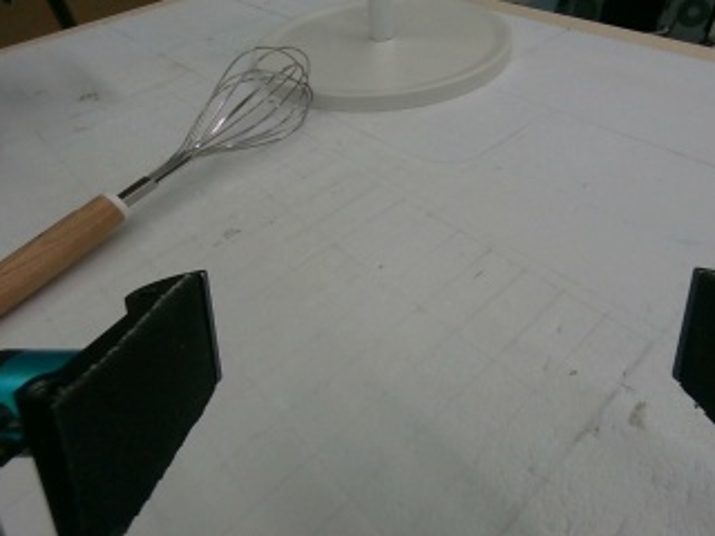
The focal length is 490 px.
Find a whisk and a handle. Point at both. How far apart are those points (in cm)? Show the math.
Whisk: pixel (253, 112), depth: about 34.3 cm
Handle: pixel (12, 280), depth: about 21.3 cm
Offset across the image: about 13.5 cm
Depth offset = 34.3 - 21.3 = 13.0 cm
Distance = sqrt(offset across the image^2 + depth offset^2) = sqrt(13.5^2 + 13.0^2) = 18.7 cm
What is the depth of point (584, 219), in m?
0.224
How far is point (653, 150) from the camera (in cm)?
25.9
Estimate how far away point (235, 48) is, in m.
0.439
